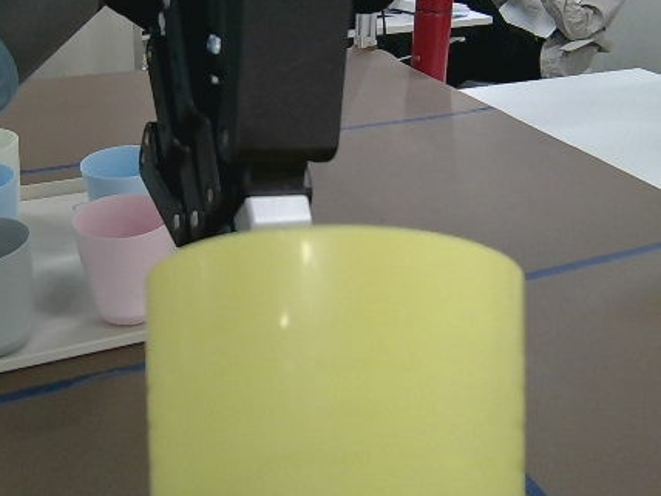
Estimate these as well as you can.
Query: in the picture how much farther away point (x=528, y=85) is than point (x=65, y=428)
[A] 105.6 centimetres [B] 186.9 centimetres
Result: A
Query: in the picture how much farther away point (x=539, y=462) is than point (x=33, y=22)
[A] 7.7 centimetres [B] 5.3 centimetres [C] 3.7 centimetres [D] 11.2 centimetres
Result: D
Query: Would you say point (x=309, y=376) lies more than 30 centimetres from where the camera is?
[A] Yes [B] No
Result: B
Query: What's the distance from my viewpoint to point (x=487, y=376)?
[A] 27.4 centimetres [B] 14.0 centimetres
Result: B
Query: Give me the range from the camera to point (x=243, y=298).
[A] 6.9 centimetres [B] 13.4 centimetres [C] 26.0 centimetres [D] 50.6 centimetres
Result: B
